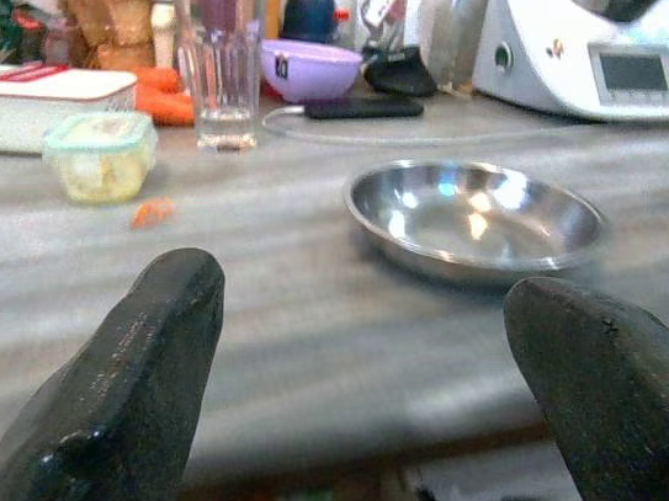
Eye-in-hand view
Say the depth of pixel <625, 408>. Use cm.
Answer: 6.8 cm
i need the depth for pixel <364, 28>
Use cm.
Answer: 74.8 cm
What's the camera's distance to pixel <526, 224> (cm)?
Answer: 32.0 cm
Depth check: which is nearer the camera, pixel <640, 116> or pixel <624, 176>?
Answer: pixel <624, 176>
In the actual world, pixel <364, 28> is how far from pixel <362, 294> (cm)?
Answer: 60.6 cm
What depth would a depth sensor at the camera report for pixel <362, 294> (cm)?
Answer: 25.9 cm
